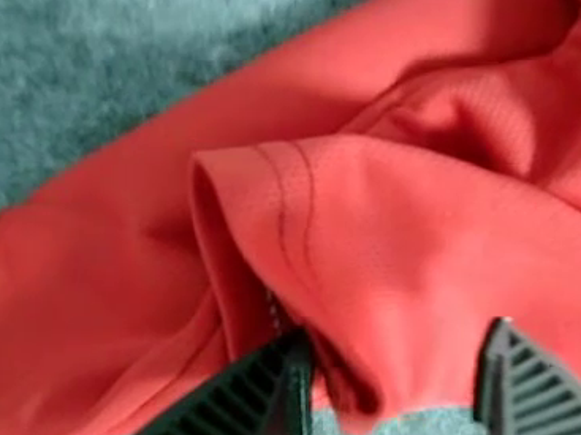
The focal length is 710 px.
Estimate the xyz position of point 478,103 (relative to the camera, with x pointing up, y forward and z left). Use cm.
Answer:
(2.2, 13.8, -3.7)

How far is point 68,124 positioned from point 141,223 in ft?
0.101

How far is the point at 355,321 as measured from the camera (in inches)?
4.85

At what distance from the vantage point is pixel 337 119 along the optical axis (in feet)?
0.486

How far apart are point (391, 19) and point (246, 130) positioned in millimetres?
38

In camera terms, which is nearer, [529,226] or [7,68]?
[529,226]

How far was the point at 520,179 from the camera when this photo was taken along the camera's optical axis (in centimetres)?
13.6

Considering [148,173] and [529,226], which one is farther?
[148,173]

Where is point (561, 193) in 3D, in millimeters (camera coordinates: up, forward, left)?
(4, 128, -50)

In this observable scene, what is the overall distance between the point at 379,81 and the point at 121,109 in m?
0.057

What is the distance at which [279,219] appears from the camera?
0.406ft

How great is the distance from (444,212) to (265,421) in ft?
0.157

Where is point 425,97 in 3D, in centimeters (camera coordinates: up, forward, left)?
(2.4, 14.1, -2.7)

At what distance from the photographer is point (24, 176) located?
0.165m

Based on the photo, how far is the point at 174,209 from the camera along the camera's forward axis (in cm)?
14.9

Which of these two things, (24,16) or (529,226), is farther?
(24,16)

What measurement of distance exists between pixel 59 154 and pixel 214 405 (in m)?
0.082

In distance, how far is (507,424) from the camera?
0.094 meters

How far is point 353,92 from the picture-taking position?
14.7 centimetres

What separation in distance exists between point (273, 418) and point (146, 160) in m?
0.067

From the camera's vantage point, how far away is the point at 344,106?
5.81 inches
